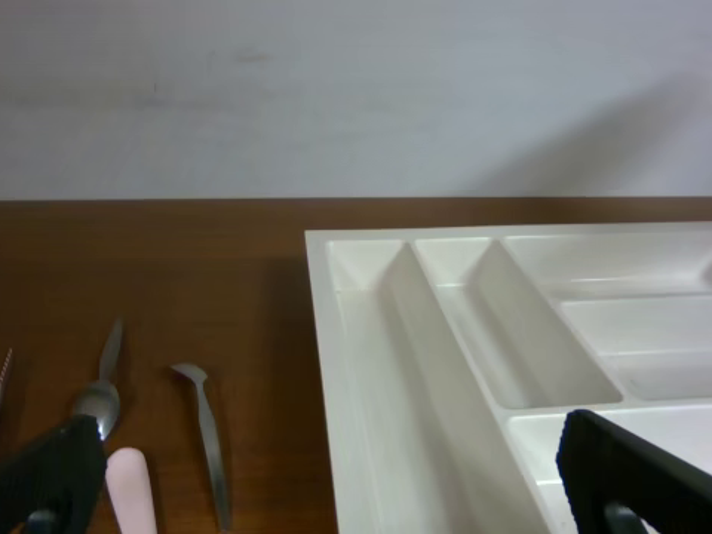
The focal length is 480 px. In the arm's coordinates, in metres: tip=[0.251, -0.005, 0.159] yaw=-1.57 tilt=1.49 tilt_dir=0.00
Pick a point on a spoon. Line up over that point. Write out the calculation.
Spoon: at (98, 399)
Where the gripper would land: below the picture
Gap right in the picture ≈ -0.146 m
Gap up in the picture ≈ 0.155 m
Picture right, in the arm's axes = (cos(yaw), sin(yaw)) = (cos(-1.57), sin(-1.57)) = (0.001, -1.000)
Picture up, in the arm's axes = (-sin(yaw), cos(yaw)) = (1.000, 0.001)
Move = gap right × picture right + gap up × picture up = -0.146 × (0.001, -1.000) + 0.155 × (1.000, 0.001) = (0.155, 0.146) m
New position = tip + move = (0.251, -0.005) + (0.155, 0.146) = (0.406, 0.141) m
Distance to move = √(0.155² + 0.146²) = 0.213 m
Lined up to begin with (within 0.02 m)? 0.213 ≥ 0.02, so no
